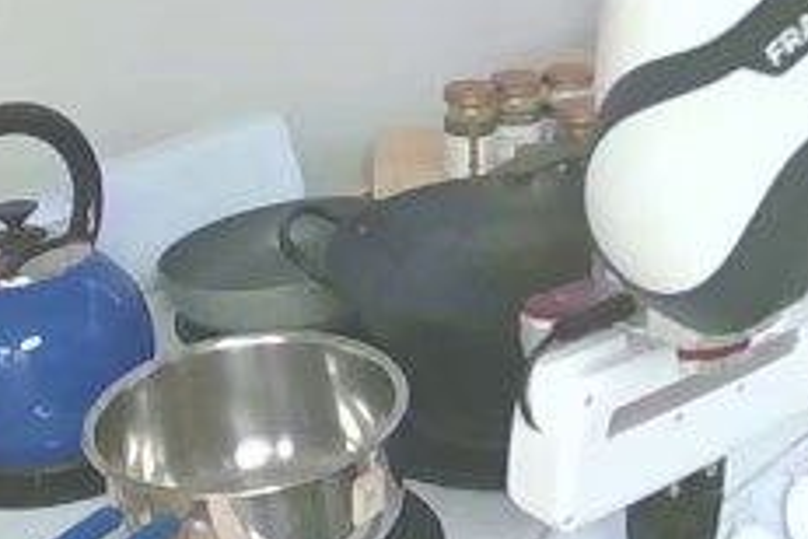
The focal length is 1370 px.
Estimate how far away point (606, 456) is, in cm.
60.7
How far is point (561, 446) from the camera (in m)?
0.590
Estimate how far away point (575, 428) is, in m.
0.590
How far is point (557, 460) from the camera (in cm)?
59.2
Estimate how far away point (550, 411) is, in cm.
59.3
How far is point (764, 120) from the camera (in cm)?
44.0
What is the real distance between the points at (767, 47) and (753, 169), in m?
0.040
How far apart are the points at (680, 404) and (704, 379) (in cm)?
2.0
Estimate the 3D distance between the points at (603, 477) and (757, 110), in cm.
22.4
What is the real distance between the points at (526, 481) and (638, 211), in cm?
17.9
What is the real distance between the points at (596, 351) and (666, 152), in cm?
15.9
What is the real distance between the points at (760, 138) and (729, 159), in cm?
1.3
